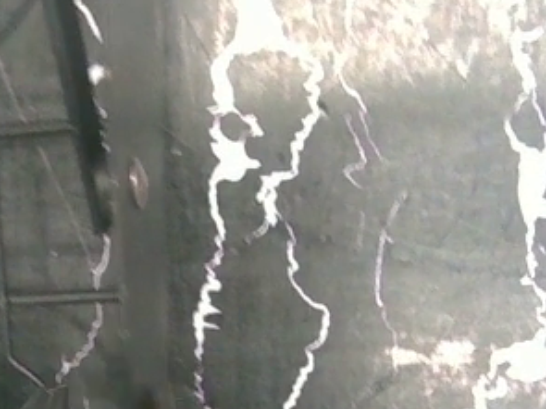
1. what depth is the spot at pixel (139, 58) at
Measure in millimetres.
185mm.
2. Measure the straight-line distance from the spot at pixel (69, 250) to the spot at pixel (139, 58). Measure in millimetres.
48mm.
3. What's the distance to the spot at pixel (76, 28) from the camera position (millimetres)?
184mm.
